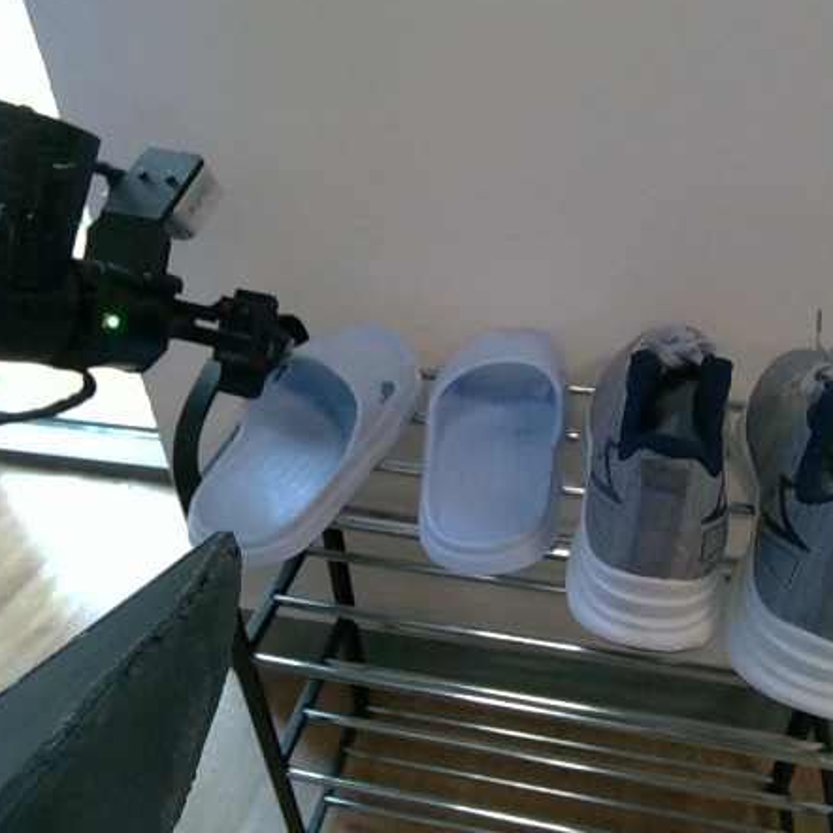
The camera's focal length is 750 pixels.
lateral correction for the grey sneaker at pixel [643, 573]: Right.
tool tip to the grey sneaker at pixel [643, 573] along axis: 19.3 cm.
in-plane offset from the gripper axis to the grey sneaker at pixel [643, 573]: Right 6.5 cm, then down 18.8 cm.
